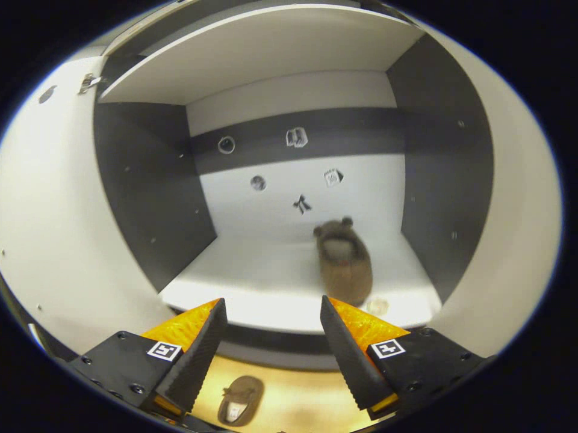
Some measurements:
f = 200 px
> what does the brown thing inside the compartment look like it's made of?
Soft plush fabric
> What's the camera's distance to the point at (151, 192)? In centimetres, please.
It's 30.3 centimeters away.
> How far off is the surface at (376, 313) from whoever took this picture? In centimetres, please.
Estimated at 21.1 centimeters.
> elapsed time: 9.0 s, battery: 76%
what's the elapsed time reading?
The elapsed time is 9.0 s.
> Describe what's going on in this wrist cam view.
The gripper is facing an open box-like compartment with a white back, dark side panels and a dark stripe with small stickers or drawings on the back. A brown slipper-like item with two small round ears sits inside on the white floor. A similar brown item lies on the light wood-coloured surface below, near the left finger.
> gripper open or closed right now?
Open
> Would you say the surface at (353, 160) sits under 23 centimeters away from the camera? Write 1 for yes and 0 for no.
0
